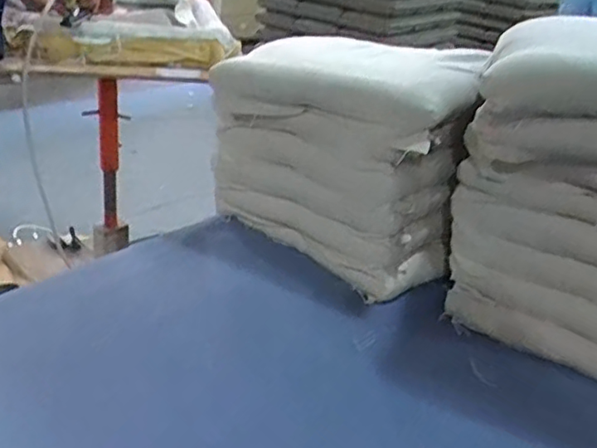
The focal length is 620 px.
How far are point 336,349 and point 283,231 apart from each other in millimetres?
341

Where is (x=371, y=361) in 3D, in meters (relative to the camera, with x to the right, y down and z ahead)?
(0.117, 0.220, 1.000)

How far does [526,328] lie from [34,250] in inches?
62.58

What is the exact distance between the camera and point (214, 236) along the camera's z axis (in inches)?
52.85

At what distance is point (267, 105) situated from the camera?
1156 millimetres

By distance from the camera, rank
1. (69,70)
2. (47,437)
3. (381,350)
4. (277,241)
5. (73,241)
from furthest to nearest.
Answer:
(73,241) → (69,70) → (277,241) → (381,350) → (47,437)

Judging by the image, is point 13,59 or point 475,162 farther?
point 13,59

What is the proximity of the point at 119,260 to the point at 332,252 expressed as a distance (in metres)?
0.423

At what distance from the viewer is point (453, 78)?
3.723ft

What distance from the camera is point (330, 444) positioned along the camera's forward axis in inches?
33.08

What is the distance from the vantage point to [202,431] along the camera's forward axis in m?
0.827

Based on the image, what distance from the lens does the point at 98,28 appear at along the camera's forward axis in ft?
5.035

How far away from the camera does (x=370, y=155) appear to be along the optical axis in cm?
106.4

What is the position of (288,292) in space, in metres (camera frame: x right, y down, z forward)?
(-0.019, 0.123, 1.121)

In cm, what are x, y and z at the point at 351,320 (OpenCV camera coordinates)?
(9.3, 17.0, 109.8)

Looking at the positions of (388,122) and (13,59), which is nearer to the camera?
(388,122)

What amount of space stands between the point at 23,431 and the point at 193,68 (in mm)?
919

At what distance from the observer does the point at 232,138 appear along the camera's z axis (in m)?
1.240

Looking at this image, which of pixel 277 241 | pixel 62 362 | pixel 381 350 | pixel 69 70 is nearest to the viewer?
pixel 62 362

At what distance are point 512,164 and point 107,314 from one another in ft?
2.303

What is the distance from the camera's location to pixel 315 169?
3.773ft

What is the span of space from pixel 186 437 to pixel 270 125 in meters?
0.591

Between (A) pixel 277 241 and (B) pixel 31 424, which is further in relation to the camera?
(A) pixel 277 241
